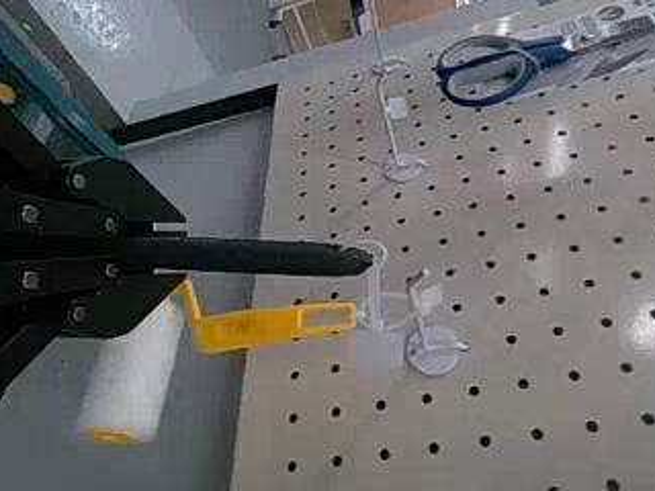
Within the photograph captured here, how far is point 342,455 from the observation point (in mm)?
263

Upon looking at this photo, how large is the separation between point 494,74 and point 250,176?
0.941 feet

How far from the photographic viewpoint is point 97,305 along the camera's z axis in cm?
11.6

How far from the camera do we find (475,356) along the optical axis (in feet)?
0.887

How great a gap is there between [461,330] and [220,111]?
45.2 centimetres

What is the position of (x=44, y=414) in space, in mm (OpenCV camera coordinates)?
(-241, 145, 398)

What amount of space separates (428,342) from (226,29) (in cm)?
367.1

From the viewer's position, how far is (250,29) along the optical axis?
4.117m

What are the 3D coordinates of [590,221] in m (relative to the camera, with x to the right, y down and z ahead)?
(0.187, -0.017, 0.299)

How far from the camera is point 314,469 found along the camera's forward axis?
264 mm

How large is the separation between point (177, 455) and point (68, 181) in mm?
285

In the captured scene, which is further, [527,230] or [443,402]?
[527,230]

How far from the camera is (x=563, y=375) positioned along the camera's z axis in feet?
0.809

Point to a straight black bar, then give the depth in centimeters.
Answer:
(269, 256), 12.6 centimeters

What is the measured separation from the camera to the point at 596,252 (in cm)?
28.4

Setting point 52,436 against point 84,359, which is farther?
point 84,359

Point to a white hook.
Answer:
[375, 295]

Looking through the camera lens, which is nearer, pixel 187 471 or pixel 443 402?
pixel 443 402

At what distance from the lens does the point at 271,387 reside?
0.306 metres
